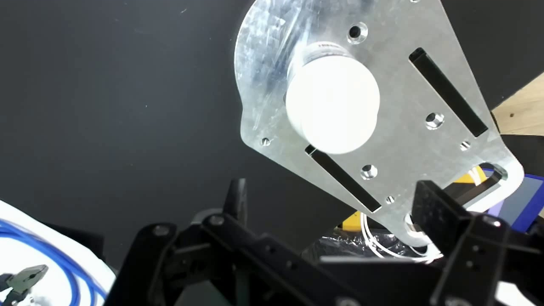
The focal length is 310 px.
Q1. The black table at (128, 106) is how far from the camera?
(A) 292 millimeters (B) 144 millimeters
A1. A

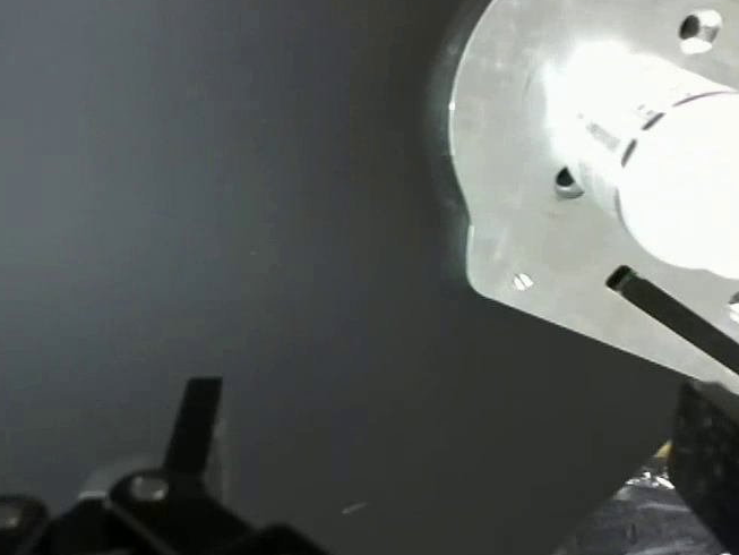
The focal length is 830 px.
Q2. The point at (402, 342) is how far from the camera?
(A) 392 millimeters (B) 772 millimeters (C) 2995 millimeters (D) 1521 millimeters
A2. A

